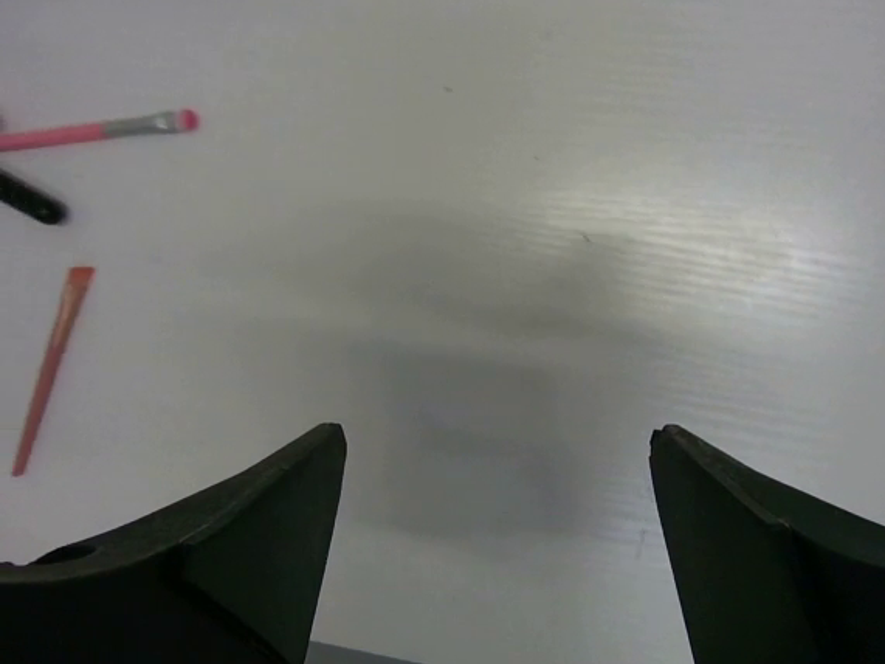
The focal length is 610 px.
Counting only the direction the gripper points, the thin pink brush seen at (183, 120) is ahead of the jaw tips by 148 mm.
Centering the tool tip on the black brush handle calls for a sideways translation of 197 mm to the left.
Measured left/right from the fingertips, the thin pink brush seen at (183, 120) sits 126 mm to the left.
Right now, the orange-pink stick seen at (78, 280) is 219 mm from the gripper tips.
